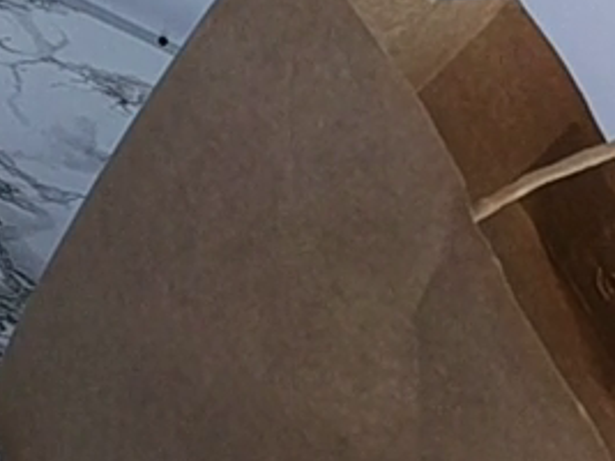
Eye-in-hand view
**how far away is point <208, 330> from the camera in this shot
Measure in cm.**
22.8 cm

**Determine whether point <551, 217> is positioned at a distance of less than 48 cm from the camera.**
Yes

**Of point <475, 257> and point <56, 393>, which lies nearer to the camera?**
Point <475, 257>

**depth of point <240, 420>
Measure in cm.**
21.8 cm

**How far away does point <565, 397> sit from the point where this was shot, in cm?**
13.9 cm

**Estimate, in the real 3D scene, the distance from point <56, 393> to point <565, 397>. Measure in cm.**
23.6 cm

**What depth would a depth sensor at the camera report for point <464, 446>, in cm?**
15.8 cm

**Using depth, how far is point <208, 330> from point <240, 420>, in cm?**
2.8 cm

